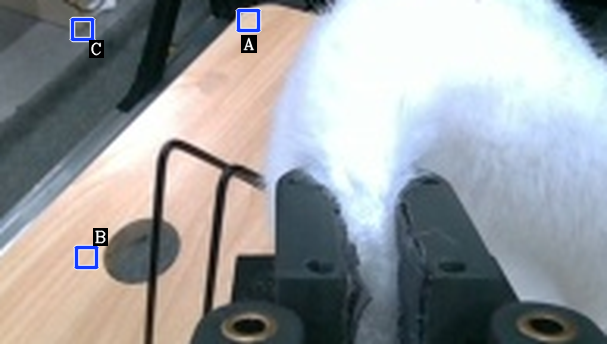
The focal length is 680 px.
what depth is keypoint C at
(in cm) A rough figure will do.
160 cm
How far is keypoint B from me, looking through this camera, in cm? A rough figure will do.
43 cm
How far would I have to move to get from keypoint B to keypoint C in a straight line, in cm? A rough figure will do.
129 cm
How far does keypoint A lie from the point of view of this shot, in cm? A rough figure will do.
57 cm
